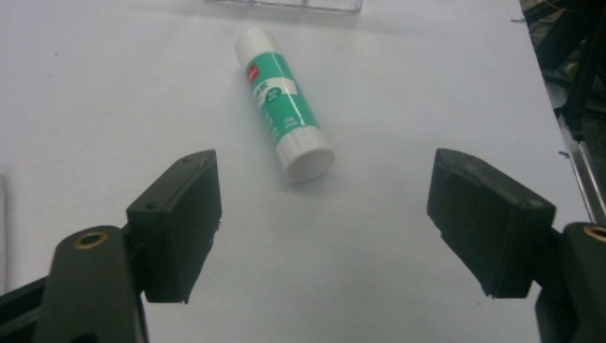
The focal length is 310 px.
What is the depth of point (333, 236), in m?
0.143
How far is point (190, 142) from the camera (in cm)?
17.2
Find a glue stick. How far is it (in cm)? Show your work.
Position in the image: (285, 103)
Endpoints: (260, 113), (300, 94)
Size in the image = sqrt((300 - 260)**2 + (113 - 94)**2) = 44 px
Physical size ~ 2.3 cm
Depth = focal length * physical size / size in the image = 310 * 2.3 / 44 = 16.2 cm
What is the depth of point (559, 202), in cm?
15.1
